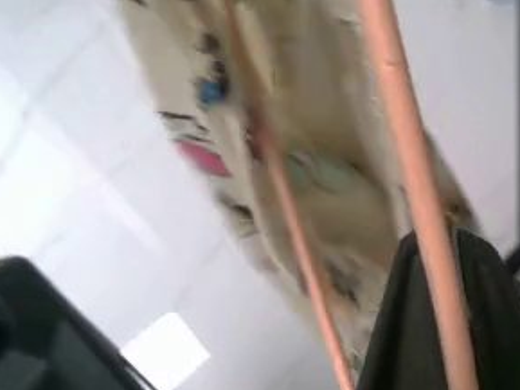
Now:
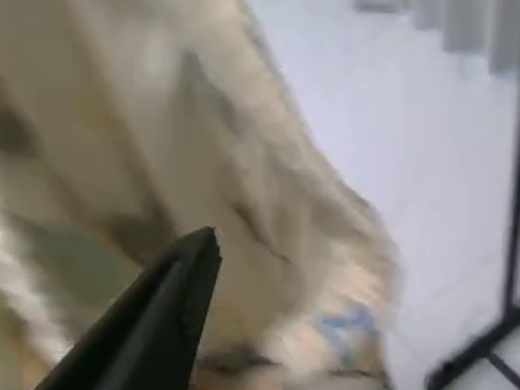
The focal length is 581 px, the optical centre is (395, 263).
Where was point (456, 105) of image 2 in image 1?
[455, 34]
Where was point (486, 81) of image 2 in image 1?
[484, 6]
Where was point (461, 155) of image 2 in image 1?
[465, 85]
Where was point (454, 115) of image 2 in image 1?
[454, 45]
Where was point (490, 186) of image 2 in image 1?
[497, 113]
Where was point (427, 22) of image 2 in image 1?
out of view
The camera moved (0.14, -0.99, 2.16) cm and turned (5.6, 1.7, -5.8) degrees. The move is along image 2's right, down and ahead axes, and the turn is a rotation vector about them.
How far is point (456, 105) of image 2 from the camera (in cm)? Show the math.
Same point in image 1: (455, 34)
Lens distortion: small
Without the rotation = (455, 34) rotated by (-5.6, -1.7, 5.8) degrees = (455, 104)
Shift in x = 455 - 456 = -1 px, too small to triangulate
Estimated depth ≈ 160.5 cm
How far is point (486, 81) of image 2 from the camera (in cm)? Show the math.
Same point in image 1: (484, 6)
Lens distortion: small
Without the rotation = (484, 6) rotated by (-5.6, -1.7, 5.8) degrees = (485, 81)
Shift in x = 485 - 486 = -1 px, too small to triangulate
Estimated depth ≈ 165.1 cm
